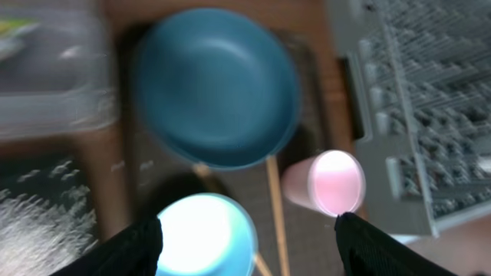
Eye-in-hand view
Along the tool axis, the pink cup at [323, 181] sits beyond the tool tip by 7.2 in.
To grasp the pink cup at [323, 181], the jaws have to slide right.
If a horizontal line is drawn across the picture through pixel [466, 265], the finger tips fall above it.
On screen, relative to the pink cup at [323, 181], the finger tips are lower.
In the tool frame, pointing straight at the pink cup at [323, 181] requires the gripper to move down.
